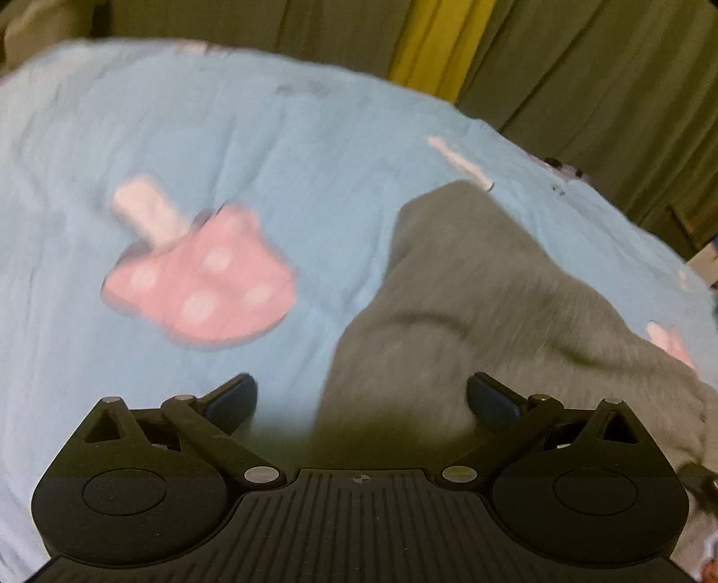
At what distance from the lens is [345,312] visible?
0.188 meters

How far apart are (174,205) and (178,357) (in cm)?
10.4

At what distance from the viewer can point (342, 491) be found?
5.7 centimetres

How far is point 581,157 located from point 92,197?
1.366m

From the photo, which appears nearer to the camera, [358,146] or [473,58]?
[358,146]

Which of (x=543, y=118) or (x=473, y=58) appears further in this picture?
(x=543, y=118)

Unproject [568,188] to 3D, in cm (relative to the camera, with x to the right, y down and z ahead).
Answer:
(32.0, -16.7, 42.6)

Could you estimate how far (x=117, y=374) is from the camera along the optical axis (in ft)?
0.412

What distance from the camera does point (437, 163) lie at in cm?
30.5

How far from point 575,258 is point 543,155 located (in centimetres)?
96.6

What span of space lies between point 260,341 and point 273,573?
5.26 inches

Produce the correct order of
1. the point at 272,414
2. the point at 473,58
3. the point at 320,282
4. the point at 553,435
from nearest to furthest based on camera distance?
the point at 553,435 < the point at 272,414 < the point at 320,282 < the point at 473,58

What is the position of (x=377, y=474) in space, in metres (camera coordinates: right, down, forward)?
(0.003, 0.037, 0.062)

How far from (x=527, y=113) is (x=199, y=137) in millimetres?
1111

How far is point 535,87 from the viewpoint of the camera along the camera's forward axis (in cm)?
84.1

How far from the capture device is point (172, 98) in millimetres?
255

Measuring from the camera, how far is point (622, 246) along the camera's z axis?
0.376m

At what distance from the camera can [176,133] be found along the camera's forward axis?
0.741 feet

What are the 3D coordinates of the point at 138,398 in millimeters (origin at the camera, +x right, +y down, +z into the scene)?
(-103, 48, 125)

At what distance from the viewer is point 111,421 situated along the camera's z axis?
72mm

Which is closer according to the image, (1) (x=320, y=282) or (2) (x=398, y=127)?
(1) (x=320, y=282)

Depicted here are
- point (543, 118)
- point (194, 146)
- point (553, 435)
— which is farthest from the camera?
point (543, 118)

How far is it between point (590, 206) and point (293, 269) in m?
0.468
